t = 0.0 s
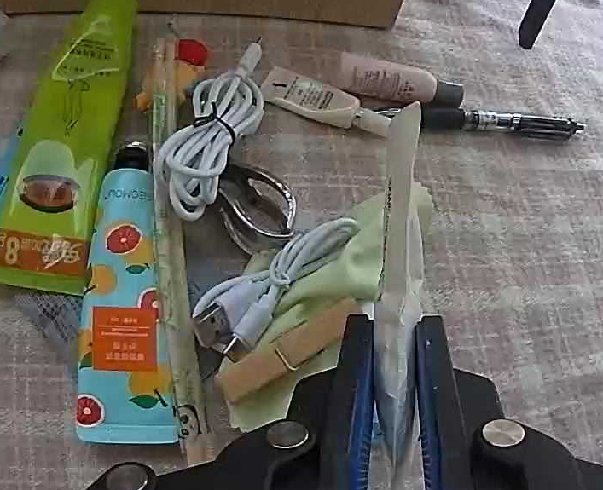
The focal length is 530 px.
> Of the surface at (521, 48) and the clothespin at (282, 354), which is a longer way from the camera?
Probably the surface at (521, 48).
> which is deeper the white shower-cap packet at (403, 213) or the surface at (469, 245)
The surface at (469, 245) is further away.
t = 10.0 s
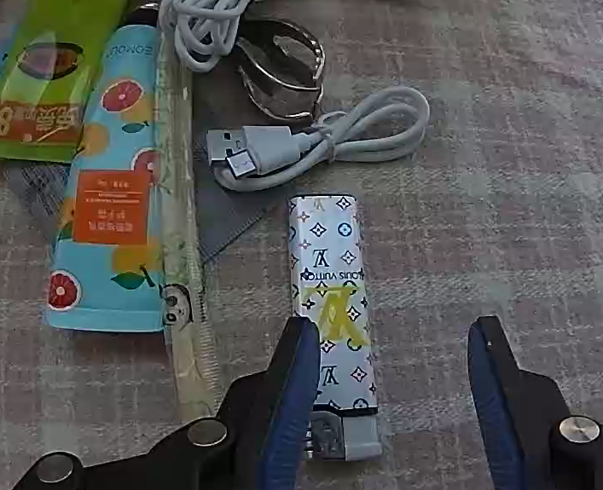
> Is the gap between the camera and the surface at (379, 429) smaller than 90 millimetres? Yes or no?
no
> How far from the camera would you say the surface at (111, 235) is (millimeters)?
Around 148 millimetres.
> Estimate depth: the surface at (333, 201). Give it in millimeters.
It's about 162 millimetres away.
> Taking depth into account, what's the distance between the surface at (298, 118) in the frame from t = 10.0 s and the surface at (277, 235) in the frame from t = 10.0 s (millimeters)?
41 millimetres or so.
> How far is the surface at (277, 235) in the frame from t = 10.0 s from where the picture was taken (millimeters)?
The depth is 168 millimetres.
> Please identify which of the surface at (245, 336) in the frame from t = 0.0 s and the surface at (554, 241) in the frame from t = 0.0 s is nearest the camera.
Pretty sure it's the surface at (245, 336) in the frame from t = 0.0 s.
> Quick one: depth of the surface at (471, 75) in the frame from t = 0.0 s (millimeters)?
Estimated at 292 millimetres.
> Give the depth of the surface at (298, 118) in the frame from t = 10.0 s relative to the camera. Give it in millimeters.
That's 175 millimetres.
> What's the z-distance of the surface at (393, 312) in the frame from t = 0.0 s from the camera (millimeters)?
It's 120 millimetres away.
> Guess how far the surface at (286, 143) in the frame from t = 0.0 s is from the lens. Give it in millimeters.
That's 244 millimetres.
